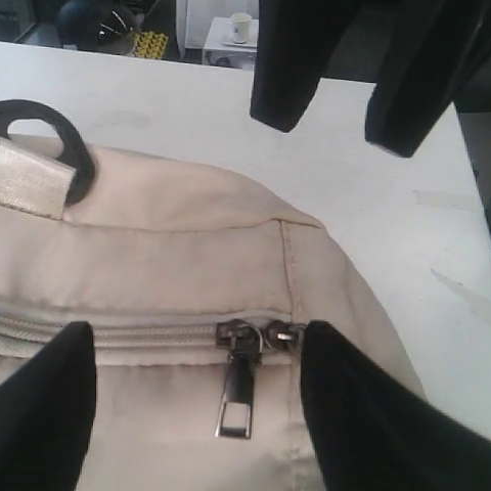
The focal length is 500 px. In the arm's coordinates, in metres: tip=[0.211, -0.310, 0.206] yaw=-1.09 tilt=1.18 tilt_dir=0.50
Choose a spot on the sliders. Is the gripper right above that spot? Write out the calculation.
Sliders: pixel (238, 336)
Going straight down, the gripper lands at: (202, 432)
Error right in the image ≈ 0.011 m
Error up in the image ≈ 0.023 m
Image right, in the arm's axes = (cos(yaw), sin(yaw)) = (cos(-1.09), sin(-1.09)) = (0.462, -0.887)
Image up, in the arm's axes = (-sin(yaw), cos(yaw)) = (0.887, 0.462)
Move = error right · image right + error up · image up = 0.011 · (0.462, -0.887) + 0.023 · (0.887, 0.462) = (0.025, 0.001) m
Target = tip + move = (0.211, -0.310) + (0.025, 0.001) = (0.236, -0.309) m
Length of the move = √(0.025² + 0.001²) = 0.025 m
Lined up (within 0.02 m)? 0.025 ≥ 0.02, so no
